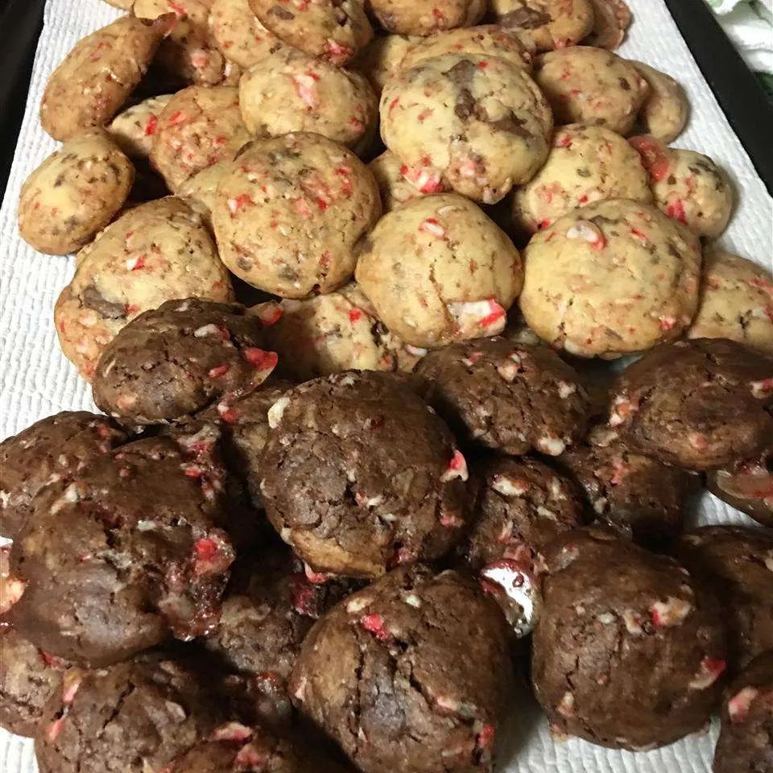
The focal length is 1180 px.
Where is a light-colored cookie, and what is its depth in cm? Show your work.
Position in the image: (136, 277)
Edges: (59, 336), (202, 225)
Span in the image = sqrt((202 - 59)^2 + (336 - 225)^2) = 181 px
True span ≈ 5.2 cm
Depth = focal length * true span / span in the image = 1180 * 5.2 / 181 = 33.9 cm
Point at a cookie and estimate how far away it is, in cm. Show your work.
Position in the image: (124, 555)
Edges: (32, 642), (214, 465)
Span in the image = sqrt((214 - 32)^2 + (642 - 465)^2) = 254 px
True span ≈ 5.7 cm
Depth = focal length * true span / span in the image = 1180 * 5.7 / 254 = 26.5 cm
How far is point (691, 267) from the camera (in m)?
0.326
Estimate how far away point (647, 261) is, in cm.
32.1
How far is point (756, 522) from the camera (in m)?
0.311
